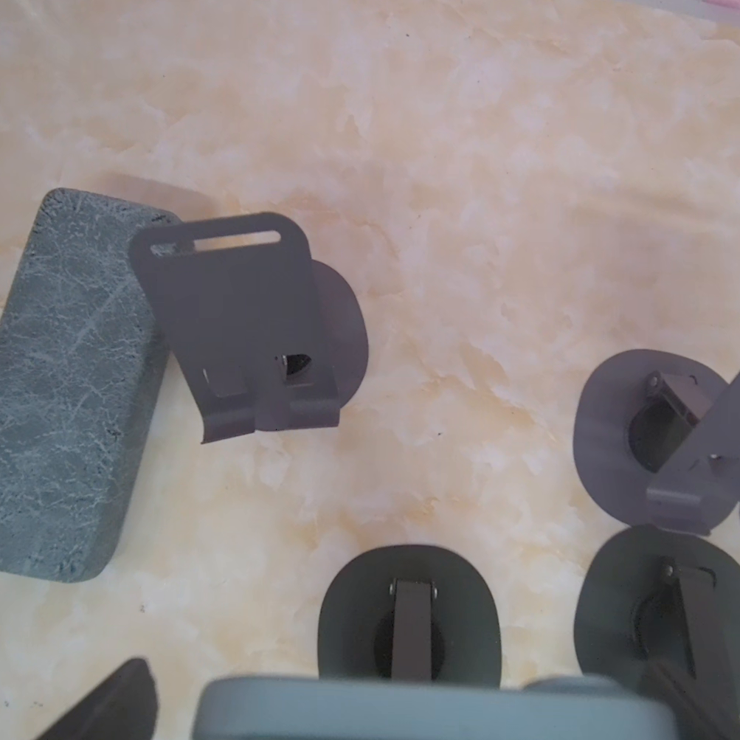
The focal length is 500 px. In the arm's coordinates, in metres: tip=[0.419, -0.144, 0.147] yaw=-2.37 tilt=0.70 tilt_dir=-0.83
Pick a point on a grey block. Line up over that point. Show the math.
Grey block: pixel (35, 500)
Spot straight below the gripper: (396, 685)
Error right in the image ~ -0.148 m
Error up in the image ~ 0.039 m
Image right, in the arm's axes = (cos(yaw), sin(yaw)) = (cos(-2.37), sin(-2.37)) = (-0.717, -0.697)
Image up, in the arm's axes = (-sin(yaw), cos(yaw)) = (0.697, -0.717)
Move = error right * image right + error up * image up = -0.148 * (-0.717, -0.697) + 0.039 * (0.697, -0.717) = (0.133, 0.075) m
Target = tip + move = (0.419, -0.144) + (0.133, 0.075) = (0.552, -0.069) m
Length of the move = sqrt(0.133**2 + 0.075**2) = 0.153 m
Already lined up (within 0.02 m)? 0.153 >= 0.02, so no
